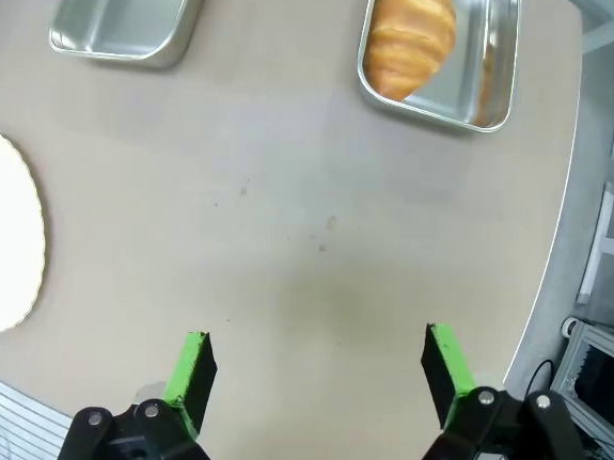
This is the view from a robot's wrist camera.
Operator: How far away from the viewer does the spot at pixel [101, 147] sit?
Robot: Around 31.3 centimetres.
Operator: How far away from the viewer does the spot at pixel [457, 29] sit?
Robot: Around 30.6 centimetres.
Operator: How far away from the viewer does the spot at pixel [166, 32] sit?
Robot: Around 30.2 centimetres.
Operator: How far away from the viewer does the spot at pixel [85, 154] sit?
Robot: Around 31.4 centimetres.
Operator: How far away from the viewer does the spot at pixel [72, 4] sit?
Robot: Around 25.9 centimetres.
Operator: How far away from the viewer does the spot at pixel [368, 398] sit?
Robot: Around 34.3 centimetres.
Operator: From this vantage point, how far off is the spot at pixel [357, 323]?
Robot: The camera is 33.4 centimetres from the spot at pixel [357, 323].
